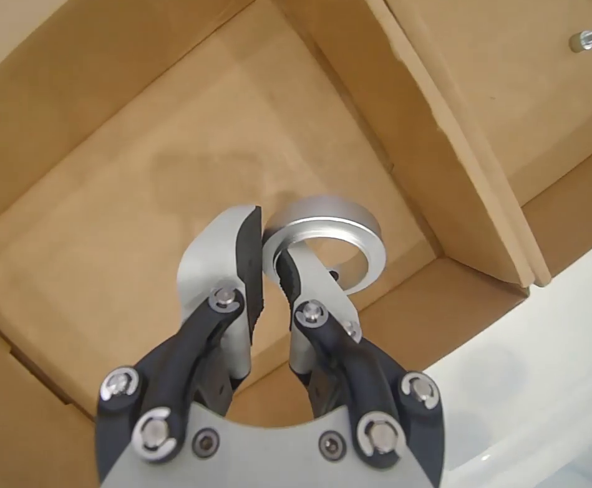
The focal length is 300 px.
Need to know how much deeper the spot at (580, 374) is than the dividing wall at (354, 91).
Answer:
10.5 cm
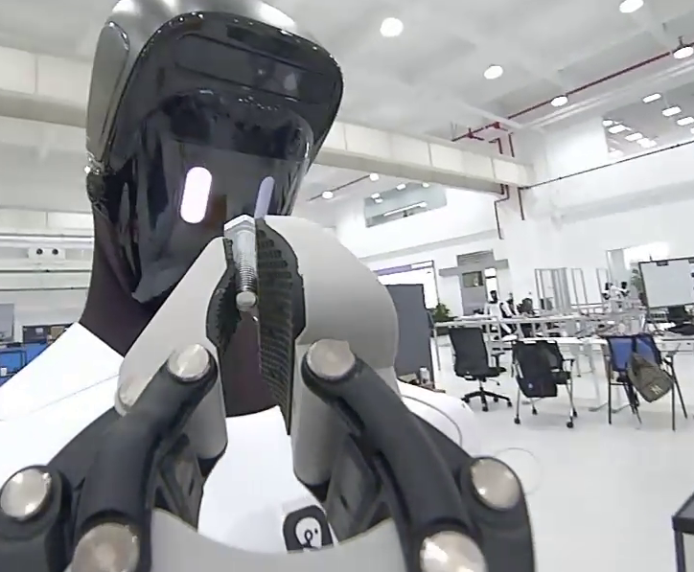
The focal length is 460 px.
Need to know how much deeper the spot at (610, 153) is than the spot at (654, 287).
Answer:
137.1 cm
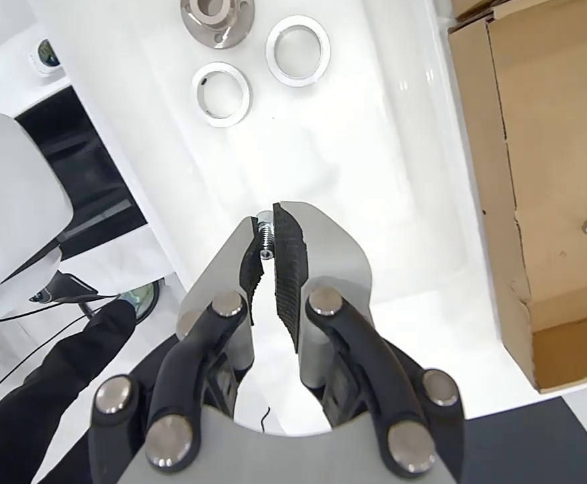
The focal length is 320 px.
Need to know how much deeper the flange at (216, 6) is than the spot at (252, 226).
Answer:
9.7 cm
